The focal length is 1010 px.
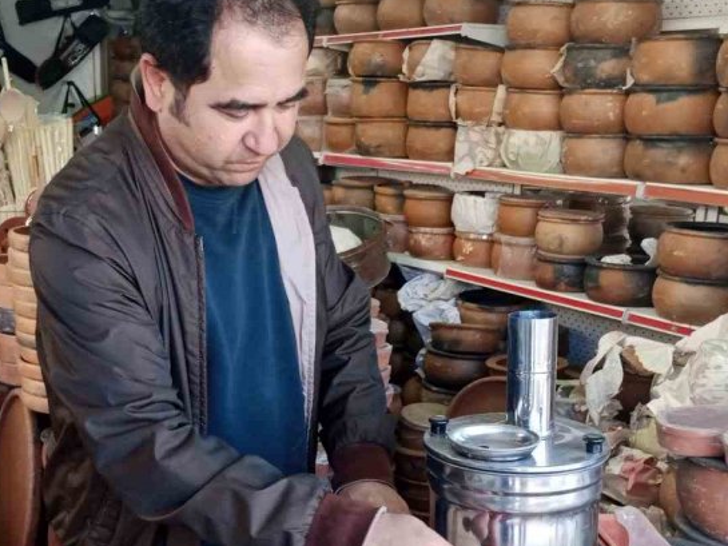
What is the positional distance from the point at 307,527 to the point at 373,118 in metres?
3.70

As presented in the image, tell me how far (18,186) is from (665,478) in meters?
3.31

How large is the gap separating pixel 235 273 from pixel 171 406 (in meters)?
0.27

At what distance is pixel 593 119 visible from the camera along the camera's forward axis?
3495mm

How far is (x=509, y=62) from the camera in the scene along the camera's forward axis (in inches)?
151

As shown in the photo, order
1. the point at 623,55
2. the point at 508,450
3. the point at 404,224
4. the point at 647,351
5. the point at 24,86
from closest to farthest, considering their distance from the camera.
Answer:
the point at 508,450
the point at 647,351
the point at 623,55
the point at 404,224
the point at 24,86

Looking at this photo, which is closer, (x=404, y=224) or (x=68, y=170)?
(x=68, y=170)

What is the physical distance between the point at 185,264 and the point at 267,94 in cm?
26

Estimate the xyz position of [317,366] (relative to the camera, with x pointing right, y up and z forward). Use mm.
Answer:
(-75, -150, 1619)

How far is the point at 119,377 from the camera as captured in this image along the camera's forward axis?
1262 mm

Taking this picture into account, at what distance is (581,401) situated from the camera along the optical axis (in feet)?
9.83

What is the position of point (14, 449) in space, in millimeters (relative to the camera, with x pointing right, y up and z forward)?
(-1143, -574, 3235)

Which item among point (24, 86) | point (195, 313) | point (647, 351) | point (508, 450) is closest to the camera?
point (508, 450)

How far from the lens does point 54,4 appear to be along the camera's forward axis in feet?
31.4

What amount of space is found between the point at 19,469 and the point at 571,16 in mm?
2423

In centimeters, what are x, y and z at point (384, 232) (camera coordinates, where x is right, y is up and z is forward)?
(7, 14, 365)

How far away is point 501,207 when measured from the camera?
13.0ft

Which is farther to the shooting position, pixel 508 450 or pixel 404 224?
pixel 404 224

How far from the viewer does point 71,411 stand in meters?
1.32

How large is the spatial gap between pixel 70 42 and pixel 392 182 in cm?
581

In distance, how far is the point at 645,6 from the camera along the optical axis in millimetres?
3501

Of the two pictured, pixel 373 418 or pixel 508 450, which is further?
pixel 373 418

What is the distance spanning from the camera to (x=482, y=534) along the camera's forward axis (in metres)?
1.07
